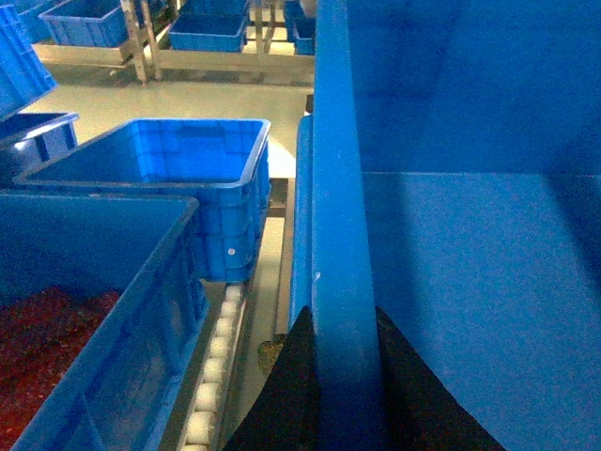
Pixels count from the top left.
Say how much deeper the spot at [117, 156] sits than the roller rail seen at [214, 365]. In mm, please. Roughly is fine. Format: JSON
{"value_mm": 330}
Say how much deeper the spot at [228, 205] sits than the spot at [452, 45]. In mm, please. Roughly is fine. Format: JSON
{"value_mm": 297}
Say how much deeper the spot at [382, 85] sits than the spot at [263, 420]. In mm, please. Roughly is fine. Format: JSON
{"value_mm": 183}
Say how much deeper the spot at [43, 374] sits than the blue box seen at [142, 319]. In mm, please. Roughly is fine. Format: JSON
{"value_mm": 57}
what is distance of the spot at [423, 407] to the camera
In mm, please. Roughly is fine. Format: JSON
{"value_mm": 67}
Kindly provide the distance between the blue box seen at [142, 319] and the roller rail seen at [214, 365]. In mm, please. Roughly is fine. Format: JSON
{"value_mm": 158}
